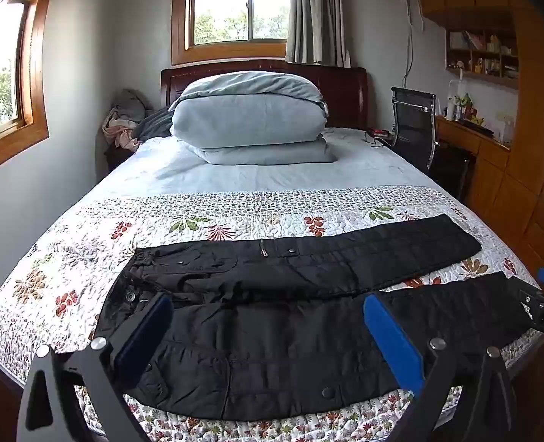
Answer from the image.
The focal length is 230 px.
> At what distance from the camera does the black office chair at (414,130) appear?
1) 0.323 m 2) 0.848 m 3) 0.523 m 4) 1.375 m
4)
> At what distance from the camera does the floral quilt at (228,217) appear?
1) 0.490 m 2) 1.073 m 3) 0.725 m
3)
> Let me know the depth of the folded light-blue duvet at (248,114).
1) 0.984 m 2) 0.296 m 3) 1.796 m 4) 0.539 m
1)
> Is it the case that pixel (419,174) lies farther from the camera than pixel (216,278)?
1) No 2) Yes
2)
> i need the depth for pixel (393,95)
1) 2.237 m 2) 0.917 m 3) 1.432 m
3)
